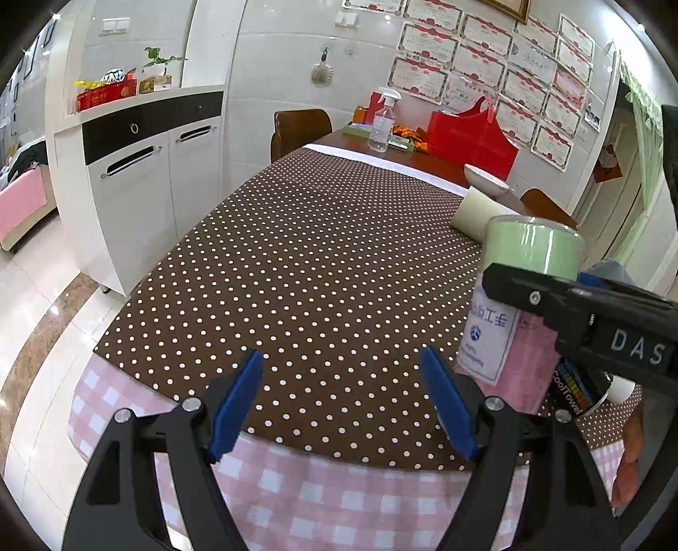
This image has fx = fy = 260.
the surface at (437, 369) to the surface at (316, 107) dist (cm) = 134.5
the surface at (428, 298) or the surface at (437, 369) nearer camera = surface at (437, 369)
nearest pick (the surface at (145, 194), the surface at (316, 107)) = surface at (145, 194)
